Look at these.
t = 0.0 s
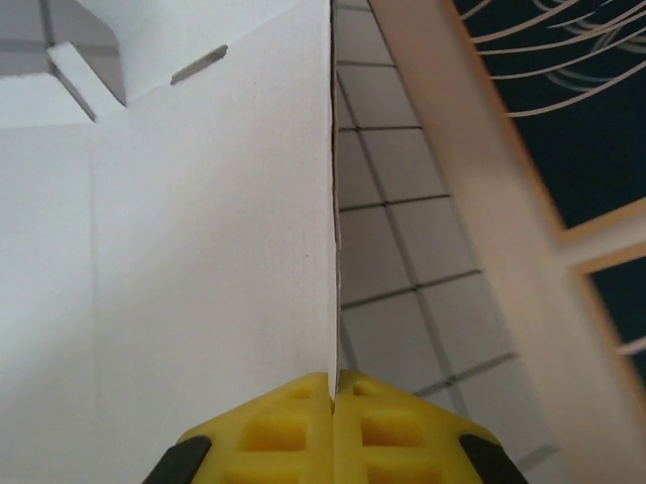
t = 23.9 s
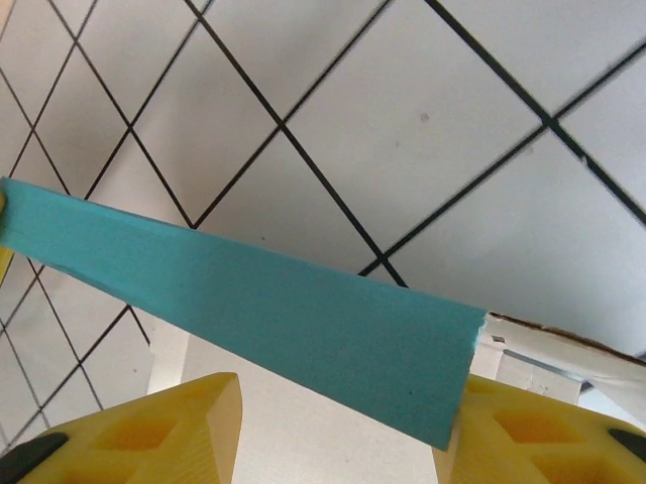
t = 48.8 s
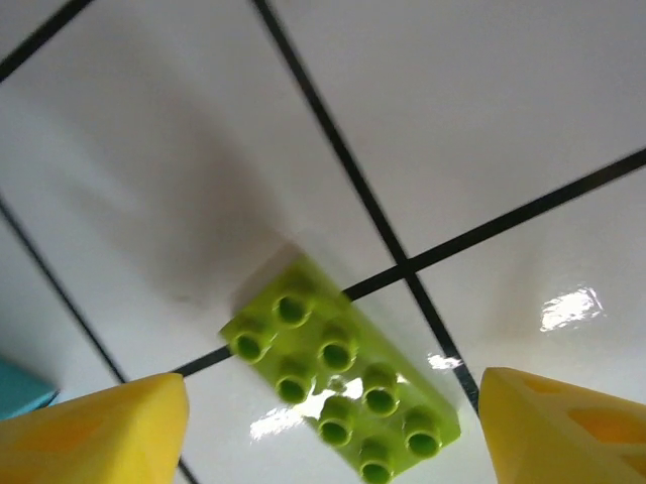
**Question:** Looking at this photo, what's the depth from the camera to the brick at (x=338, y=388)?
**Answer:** Depth: 0.106 meters.

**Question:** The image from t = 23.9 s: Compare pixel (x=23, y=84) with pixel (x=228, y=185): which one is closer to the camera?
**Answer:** Looks like pixel (x=228, y=185).

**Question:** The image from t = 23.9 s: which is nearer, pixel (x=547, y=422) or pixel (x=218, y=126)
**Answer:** Should be pixel (x=547, y=422).

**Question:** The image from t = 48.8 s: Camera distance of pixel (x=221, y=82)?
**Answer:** Depth: 0.099 meters.

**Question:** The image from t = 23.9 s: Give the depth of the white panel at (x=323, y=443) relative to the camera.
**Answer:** About 0.242 meters from the camera.

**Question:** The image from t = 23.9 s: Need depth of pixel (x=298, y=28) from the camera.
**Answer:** Pixel (x=298, y=28) sits about 0.227 meters away.

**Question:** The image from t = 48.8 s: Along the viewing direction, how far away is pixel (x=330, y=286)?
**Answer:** About 0.106 meters.

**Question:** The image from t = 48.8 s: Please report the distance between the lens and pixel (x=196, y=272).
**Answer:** Depth: 0.114 meters.

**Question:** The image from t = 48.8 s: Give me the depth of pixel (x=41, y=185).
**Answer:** Pixel (x=41, y=185) sits about 0.116 meters away.

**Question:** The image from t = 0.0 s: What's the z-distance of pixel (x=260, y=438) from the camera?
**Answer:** Roughly 0.071 meters.

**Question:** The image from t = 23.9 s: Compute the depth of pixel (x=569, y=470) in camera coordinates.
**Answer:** It's about 0.057 meters away.

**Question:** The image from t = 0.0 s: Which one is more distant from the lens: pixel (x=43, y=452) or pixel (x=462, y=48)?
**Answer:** Pixel (x=462, y=48) is further away.

